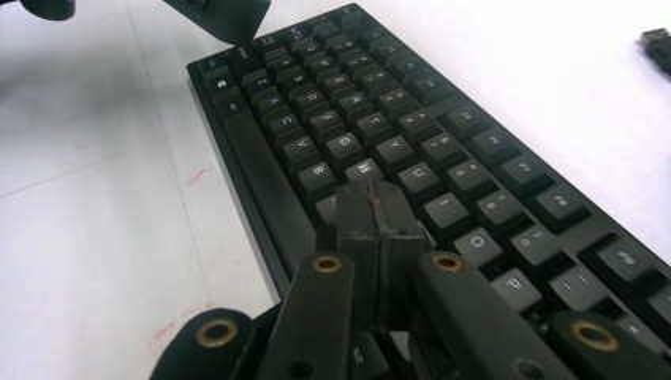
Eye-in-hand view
The depth at the spot at (371, 309) is 8.0 cm.
Given the spot at (662, 198) and the spot at (564, 203), the farther one from the lens is the spot at (662, 198).
In camera coordinates, the spot at (576, 176) has a depth of 17.0 cm.
The depth of the spot at (318, 24) is 23.1 cm.
Going straight from the spot at (662, 198) to the spot at (564, 203) covers 6.8 cm.
The spot at (138, 60) appears at a camera distance of 25.2 cm.
From where the picture was taken, the spot at (95, 311) is about 14.6 cm away.
